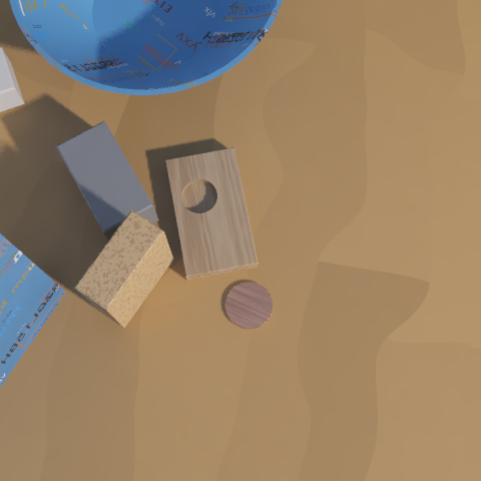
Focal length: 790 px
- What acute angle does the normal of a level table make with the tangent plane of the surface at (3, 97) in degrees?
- About 1°
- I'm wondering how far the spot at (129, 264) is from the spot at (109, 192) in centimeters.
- About 5.5 cm
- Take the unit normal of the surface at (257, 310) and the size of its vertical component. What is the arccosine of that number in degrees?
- About 0°
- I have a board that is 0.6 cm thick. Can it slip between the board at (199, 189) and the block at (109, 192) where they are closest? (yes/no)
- Yes
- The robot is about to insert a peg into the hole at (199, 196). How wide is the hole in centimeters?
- About 1.9 cm
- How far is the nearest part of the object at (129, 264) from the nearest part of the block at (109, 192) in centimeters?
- About 0.6 cm
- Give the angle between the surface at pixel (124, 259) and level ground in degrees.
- About 0°
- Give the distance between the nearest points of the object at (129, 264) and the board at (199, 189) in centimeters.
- About 0.5 cm
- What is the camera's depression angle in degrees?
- About 76°
